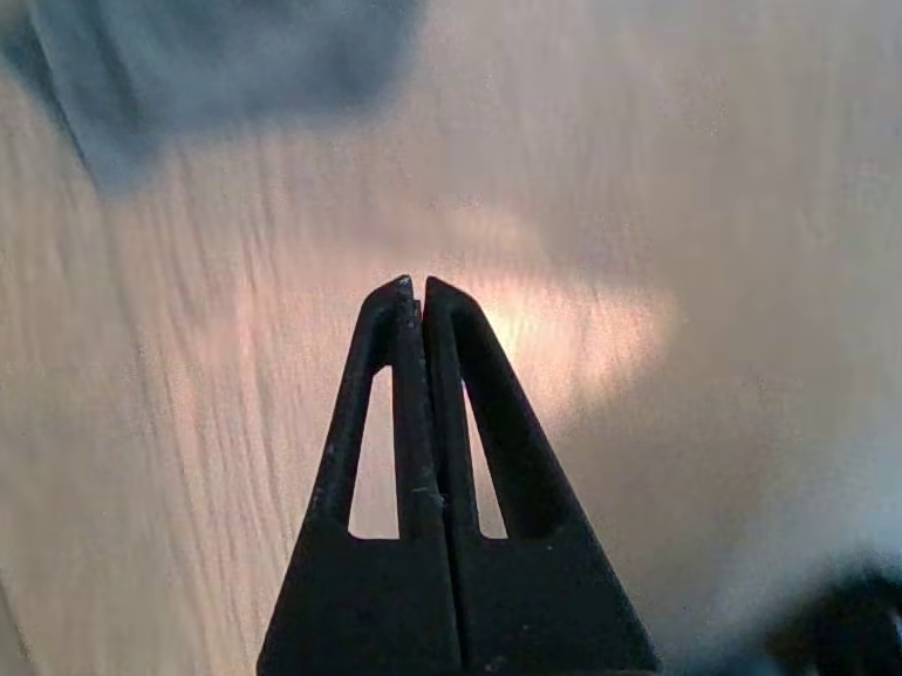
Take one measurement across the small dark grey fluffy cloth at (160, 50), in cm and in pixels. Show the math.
Actual size ≈ 17.3 cm
Endpoints: (0, 50), (407, 50)
Size in the image = 407 - 0 = 407 px
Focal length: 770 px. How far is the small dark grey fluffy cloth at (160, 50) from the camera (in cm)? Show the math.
Distance from the camera = focal length × actual size / size in the image = 770 × 17.3 / 407 = 32.7 cm
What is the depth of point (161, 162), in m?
0.35
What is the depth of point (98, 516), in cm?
47.7
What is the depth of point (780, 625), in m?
0.54
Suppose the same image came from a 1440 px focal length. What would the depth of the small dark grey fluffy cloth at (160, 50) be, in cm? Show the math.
Distance from the camera = focal length × actual size / size in the image = 1440 × 17.3 / 407 = 61.2 cm
